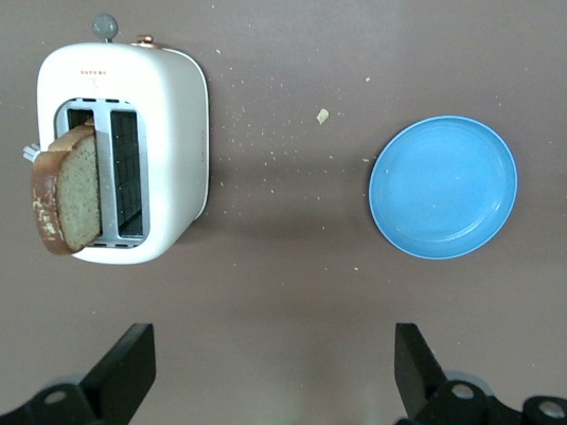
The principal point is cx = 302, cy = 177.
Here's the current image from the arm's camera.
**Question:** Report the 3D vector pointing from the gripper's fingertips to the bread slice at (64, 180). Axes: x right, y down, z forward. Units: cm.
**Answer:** (-19.0, -5.9, 17.9)

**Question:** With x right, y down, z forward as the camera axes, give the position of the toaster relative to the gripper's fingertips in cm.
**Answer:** (-13.8, -14.3, 21.6)

